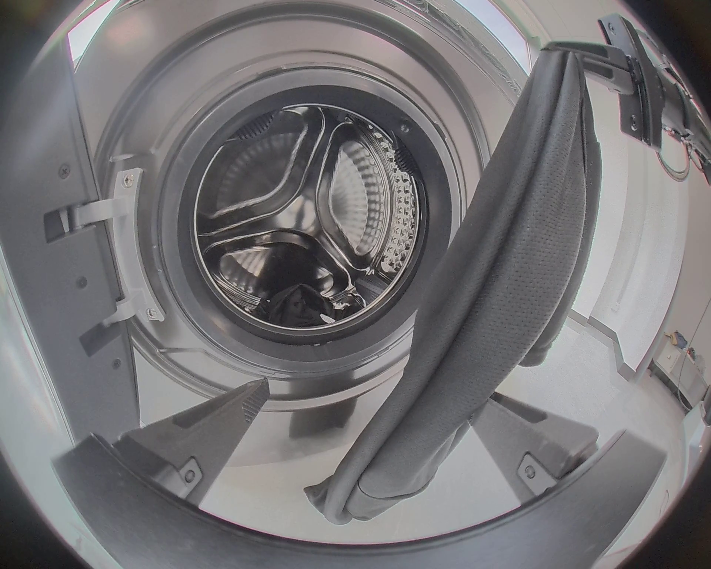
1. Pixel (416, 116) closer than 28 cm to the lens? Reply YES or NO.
YES.
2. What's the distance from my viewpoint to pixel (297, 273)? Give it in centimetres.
47.4
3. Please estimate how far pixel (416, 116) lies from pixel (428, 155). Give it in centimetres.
4.7
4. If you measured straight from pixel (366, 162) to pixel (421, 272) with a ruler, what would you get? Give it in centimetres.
33.2
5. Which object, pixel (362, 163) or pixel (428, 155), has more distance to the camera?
pixel (362, 163)
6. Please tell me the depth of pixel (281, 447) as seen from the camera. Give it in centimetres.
28.1
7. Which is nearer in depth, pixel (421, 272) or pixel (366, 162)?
pixel (421, 272)
